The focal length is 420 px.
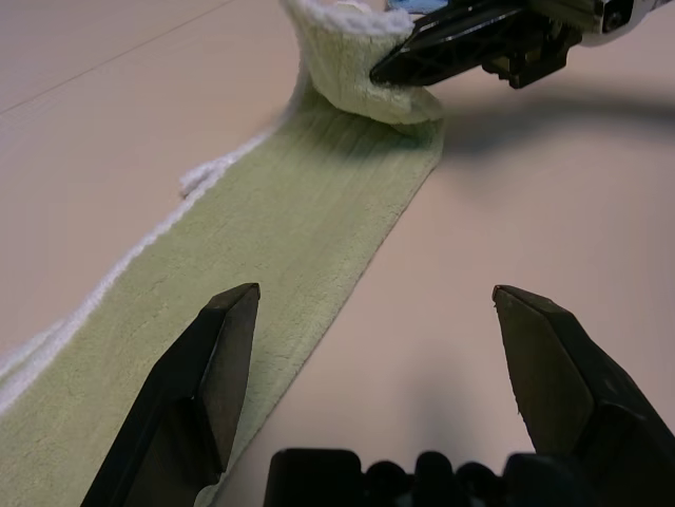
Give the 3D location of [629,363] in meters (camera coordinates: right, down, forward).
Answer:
(0.127, 0.045, 0.179)

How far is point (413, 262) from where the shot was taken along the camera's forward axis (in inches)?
8.81

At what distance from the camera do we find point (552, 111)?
0.307m

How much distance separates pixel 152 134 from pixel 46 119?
4.20 inches

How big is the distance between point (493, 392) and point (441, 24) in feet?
0.638

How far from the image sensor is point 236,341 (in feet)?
0.345

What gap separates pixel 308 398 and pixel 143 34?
1.506 ft

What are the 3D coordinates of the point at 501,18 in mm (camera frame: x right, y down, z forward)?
(87, -128, 218)

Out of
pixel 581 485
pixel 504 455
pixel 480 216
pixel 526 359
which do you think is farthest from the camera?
pixel 480 216

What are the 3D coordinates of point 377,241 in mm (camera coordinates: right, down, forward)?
(22, -10, 228)

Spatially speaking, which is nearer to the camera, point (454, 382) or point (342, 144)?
point (454, 382)

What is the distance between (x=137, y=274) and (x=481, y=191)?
20.2cm

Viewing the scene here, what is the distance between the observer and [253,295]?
0.396 feet

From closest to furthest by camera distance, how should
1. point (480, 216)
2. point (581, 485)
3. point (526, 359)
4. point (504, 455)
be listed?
1. point (581, 485)
2. point (526, 359)
3. point (504, 455)
4. point (480, 216)

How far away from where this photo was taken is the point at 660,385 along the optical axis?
0.564ft

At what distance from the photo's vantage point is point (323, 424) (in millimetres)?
171

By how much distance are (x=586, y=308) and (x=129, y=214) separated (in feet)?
0.860

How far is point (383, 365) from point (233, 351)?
0.100 meters

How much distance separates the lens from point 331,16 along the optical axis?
221 mm

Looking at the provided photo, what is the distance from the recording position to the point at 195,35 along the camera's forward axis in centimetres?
44.0

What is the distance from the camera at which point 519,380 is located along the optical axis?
10.5cm

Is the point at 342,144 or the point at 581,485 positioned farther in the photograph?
the point at 342,144

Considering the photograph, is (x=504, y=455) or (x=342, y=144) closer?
(x=504, y=455)
